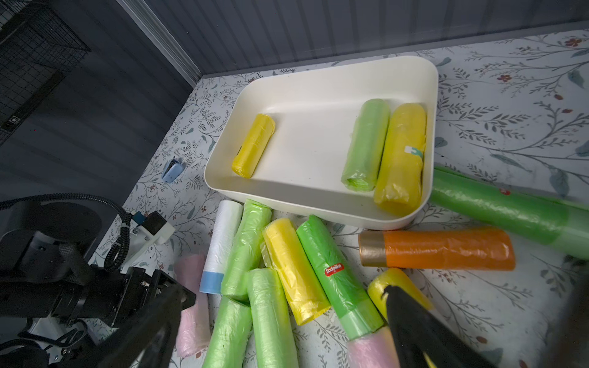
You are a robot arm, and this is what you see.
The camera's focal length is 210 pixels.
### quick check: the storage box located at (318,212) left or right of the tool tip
Right, I think.

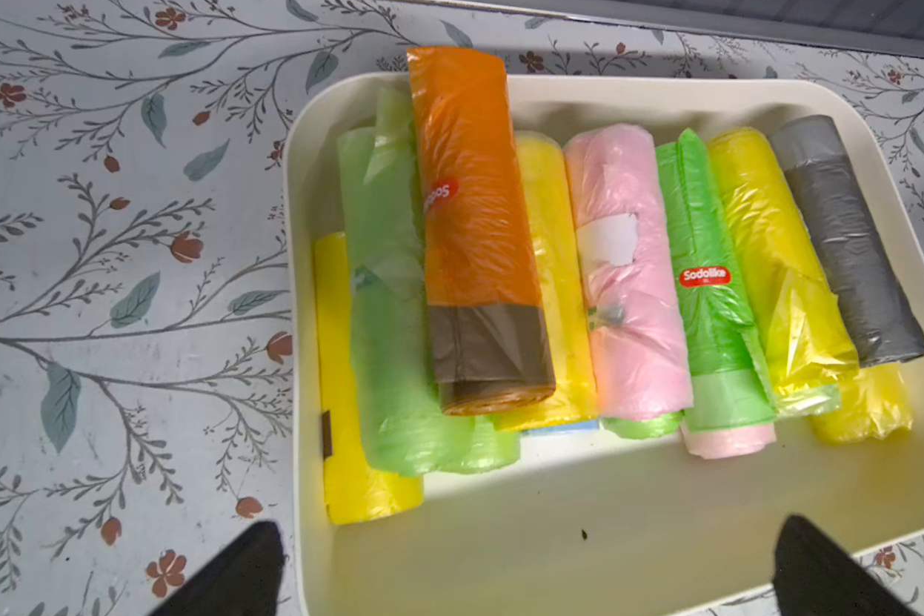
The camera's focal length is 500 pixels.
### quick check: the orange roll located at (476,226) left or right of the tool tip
Left, I think.

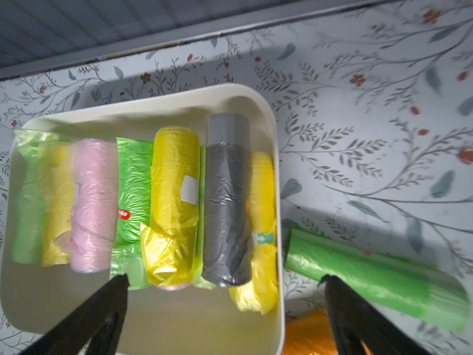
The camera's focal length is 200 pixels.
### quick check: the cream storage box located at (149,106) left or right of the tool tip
Left, I think.

